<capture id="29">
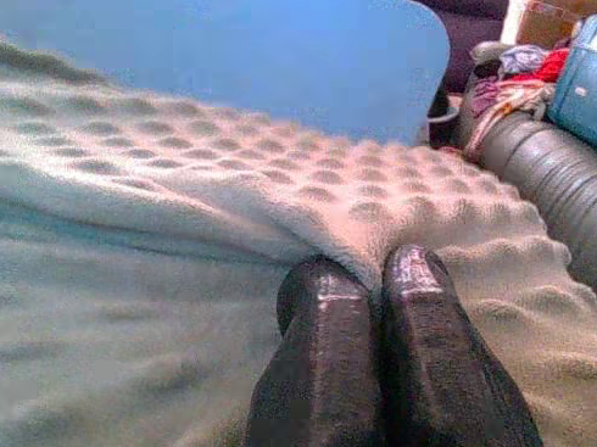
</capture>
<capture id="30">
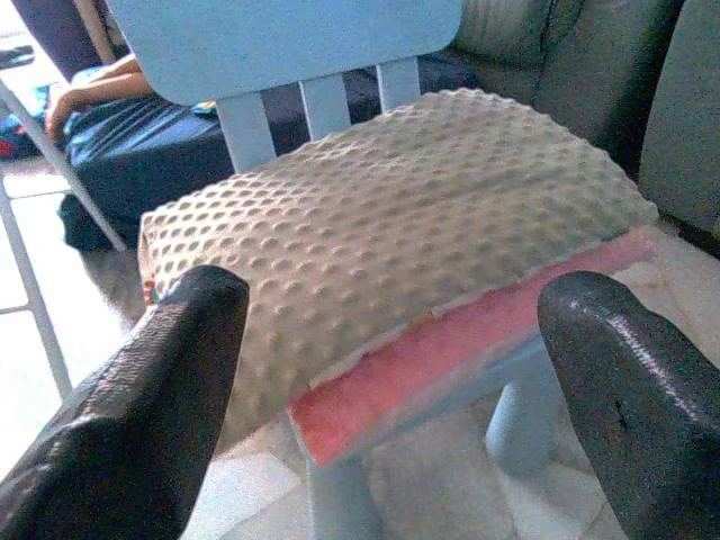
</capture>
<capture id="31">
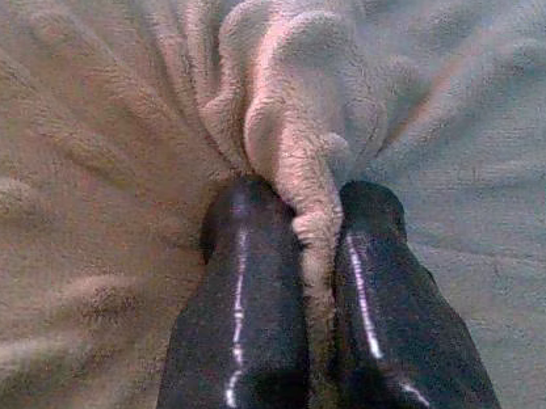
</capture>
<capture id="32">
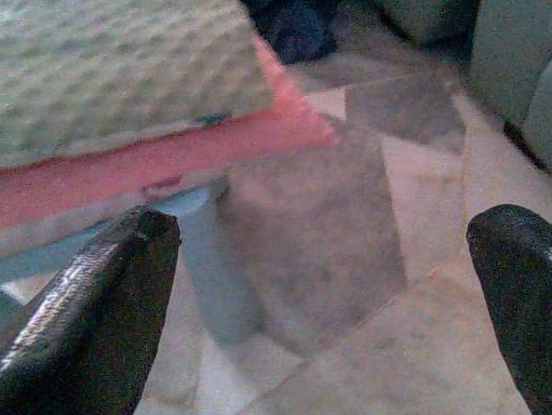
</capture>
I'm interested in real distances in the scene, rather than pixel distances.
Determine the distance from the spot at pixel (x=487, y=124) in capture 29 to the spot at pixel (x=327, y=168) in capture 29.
1.263 metres
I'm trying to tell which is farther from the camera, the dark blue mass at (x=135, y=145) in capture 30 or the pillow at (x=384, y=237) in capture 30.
the dark blue mass
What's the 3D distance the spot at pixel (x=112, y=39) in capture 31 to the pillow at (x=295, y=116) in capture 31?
0.043 metres
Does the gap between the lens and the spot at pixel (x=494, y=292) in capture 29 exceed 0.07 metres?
yes
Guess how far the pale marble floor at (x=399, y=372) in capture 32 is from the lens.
0.598 metres
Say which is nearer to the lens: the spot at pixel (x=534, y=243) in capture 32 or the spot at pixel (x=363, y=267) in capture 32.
the spot at pixel (x=534, y=243) in capture 32
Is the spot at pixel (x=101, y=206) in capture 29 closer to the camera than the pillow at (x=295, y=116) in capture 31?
no
